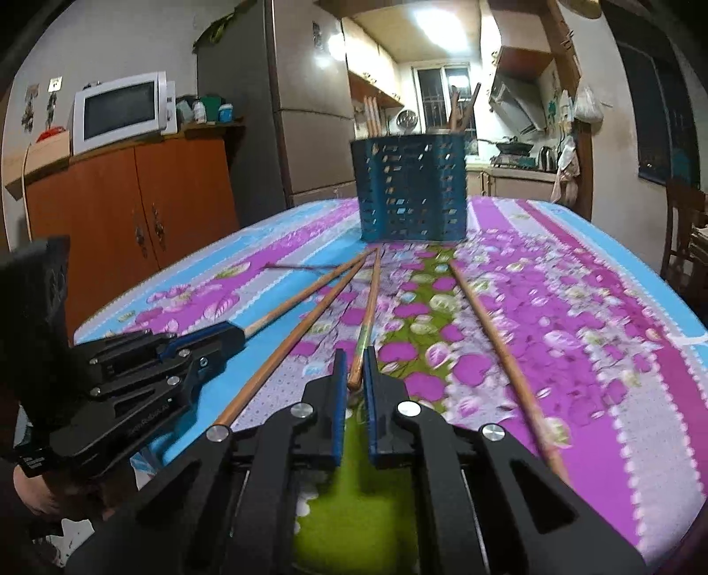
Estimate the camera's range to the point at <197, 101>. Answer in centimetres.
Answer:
77.4 centimetres
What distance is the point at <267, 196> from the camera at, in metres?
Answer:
1.024 metres
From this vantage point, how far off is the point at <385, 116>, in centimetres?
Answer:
306.4 centimetres
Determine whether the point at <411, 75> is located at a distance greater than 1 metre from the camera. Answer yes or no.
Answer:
yes
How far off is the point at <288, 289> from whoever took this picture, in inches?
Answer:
10.1 inches
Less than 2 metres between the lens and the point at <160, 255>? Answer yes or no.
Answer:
yes
